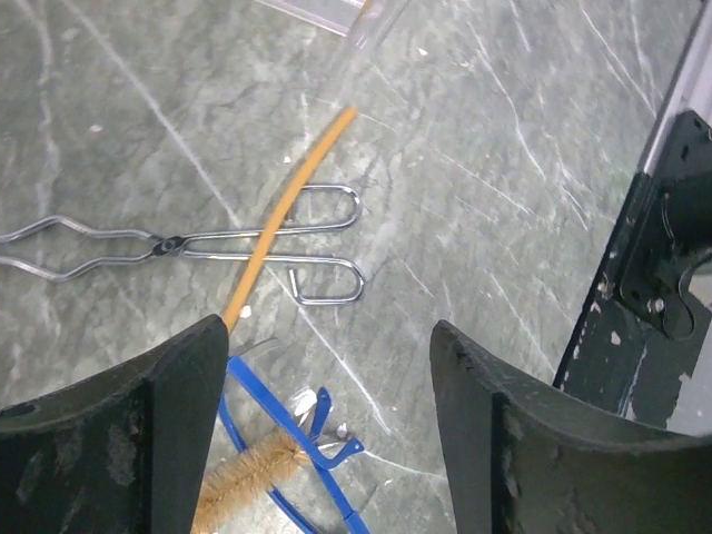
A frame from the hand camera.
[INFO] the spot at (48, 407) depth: 3.0 inches
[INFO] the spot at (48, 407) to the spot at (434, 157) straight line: 11.9 inches
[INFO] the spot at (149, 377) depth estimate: 3.6 inches
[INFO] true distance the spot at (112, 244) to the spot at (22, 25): 5.0 inches
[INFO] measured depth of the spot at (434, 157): 13.4 inches
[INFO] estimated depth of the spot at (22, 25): 10.0 inches
